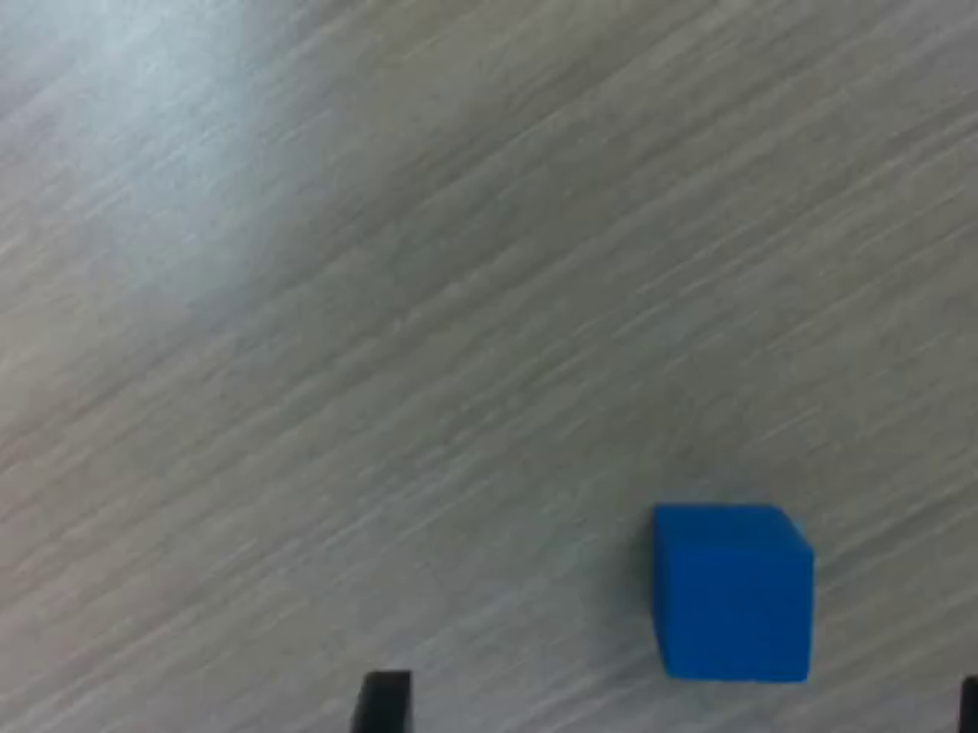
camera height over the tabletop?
7.3 inches.

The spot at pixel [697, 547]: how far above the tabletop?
0.9 inches.

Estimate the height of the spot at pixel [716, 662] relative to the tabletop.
1.3 inches.

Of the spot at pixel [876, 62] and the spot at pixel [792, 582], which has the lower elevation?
The spot at pixel [876, 62].

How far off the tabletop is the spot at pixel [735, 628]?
1.2 inches.

